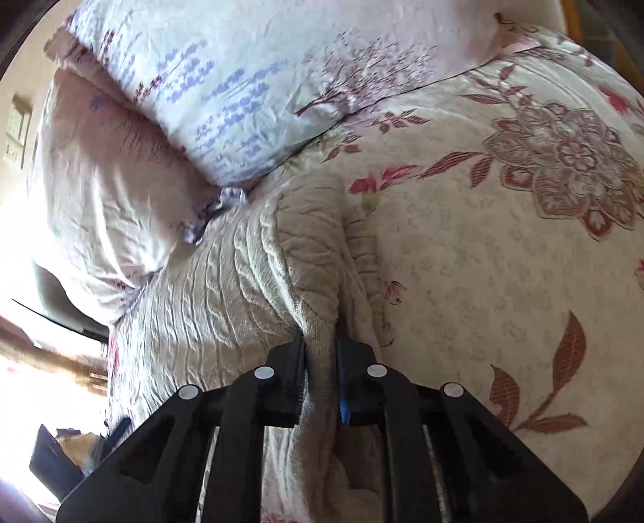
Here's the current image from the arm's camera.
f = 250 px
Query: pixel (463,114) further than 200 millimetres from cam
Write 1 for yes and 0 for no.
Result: 0
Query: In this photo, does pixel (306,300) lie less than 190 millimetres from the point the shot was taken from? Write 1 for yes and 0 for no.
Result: 1
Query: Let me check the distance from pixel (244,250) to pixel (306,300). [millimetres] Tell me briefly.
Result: As the crow flies, pixel (244,250) to pixel (306,300) is 49 millimetres.
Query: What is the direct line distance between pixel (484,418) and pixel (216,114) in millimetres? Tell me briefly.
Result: A string stretched from pixel (484,418) to pixel (216,114) would measure 257 millimetres.
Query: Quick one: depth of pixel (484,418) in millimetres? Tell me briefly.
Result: The camera is separated from pixel (484,418) by 48 millimetres.
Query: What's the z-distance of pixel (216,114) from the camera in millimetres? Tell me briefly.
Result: The camera is separated from pixel (216,114) by 175 millimetres.
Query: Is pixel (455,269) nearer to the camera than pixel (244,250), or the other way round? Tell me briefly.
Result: In the comparison between pixel (244,250) and pixel (455,269), the closer to the camera is pixel (455,269).
